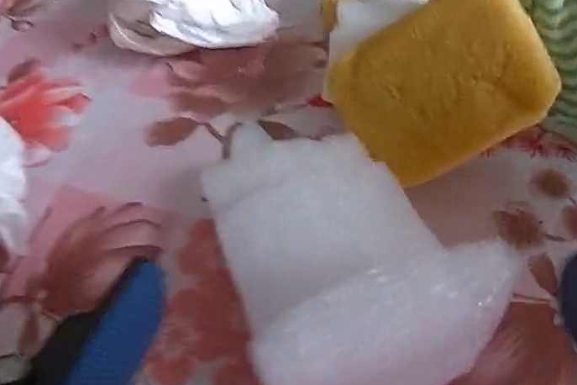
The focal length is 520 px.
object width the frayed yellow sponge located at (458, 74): 63 millimeters
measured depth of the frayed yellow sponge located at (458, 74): 143 millimeters
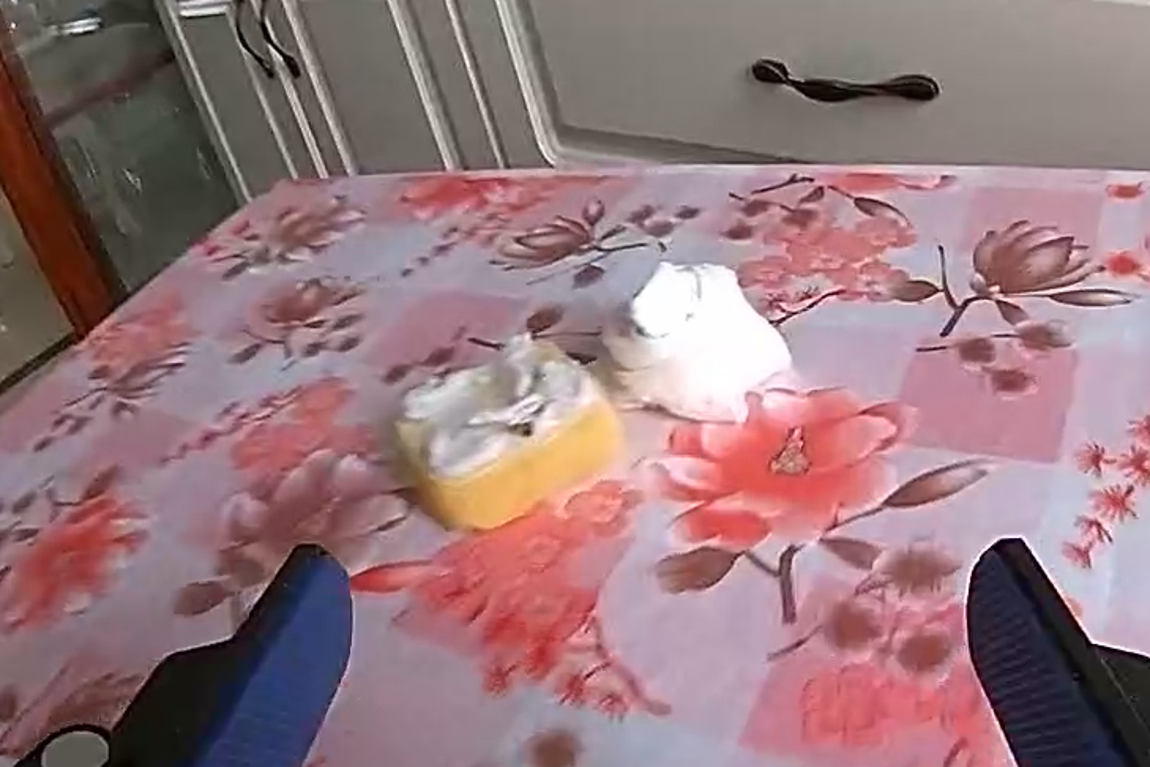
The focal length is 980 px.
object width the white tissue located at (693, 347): 48 millimeters
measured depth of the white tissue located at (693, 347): 299 millimeters
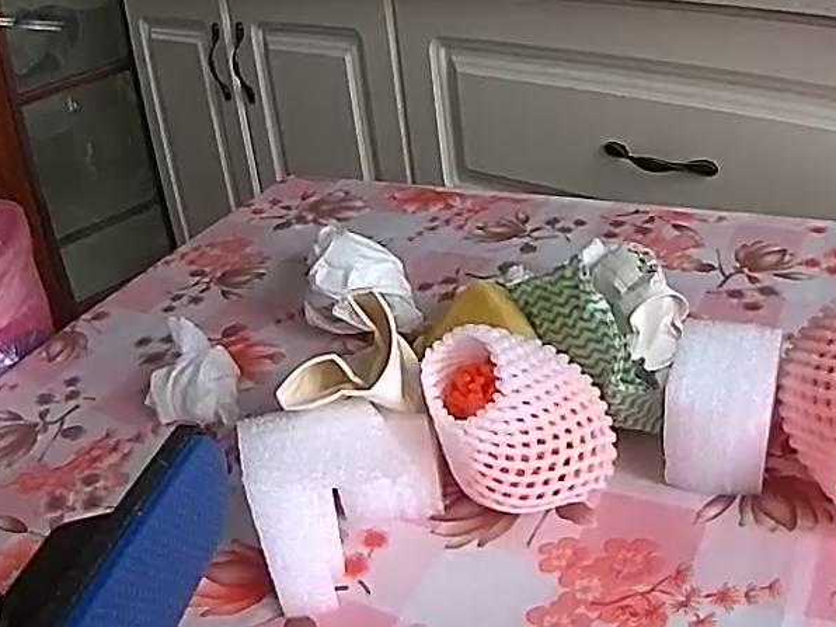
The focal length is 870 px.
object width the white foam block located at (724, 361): 51 millimeters
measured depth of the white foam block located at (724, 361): 403 millimeters
